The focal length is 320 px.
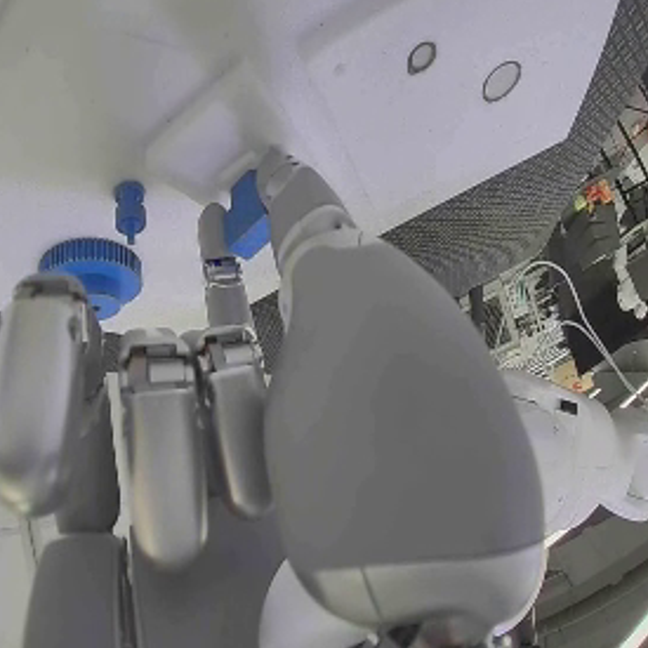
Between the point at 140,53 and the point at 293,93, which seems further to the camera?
the point at 293,93

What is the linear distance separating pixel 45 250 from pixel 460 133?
0.761ft

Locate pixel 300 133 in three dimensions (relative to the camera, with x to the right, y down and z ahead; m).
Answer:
(-0.009, -0.066, 0.126)

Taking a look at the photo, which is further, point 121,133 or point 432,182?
point 432,182

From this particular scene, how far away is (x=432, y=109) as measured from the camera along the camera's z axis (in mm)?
132

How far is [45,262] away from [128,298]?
5.3 centimetres

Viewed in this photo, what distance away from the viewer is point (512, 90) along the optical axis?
132mm

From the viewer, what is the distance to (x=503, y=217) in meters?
0.319

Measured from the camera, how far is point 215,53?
0.085 meters

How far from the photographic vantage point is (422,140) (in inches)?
5.96

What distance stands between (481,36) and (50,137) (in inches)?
6.77

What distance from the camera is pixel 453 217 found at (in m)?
0.274

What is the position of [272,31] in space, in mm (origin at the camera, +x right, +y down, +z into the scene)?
(-16, -77, 86)

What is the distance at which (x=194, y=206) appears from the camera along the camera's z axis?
148mm

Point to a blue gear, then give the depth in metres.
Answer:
(93,279), 0.142 metres

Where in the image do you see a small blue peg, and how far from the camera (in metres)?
(133,203), 0.116 metres

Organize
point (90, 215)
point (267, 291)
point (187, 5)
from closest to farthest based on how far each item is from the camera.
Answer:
point (187, 5), point (90, 215), point (267, 291)

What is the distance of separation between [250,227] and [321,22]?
0.231 ft

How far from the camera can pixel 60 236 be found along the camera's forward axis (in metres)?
0.123
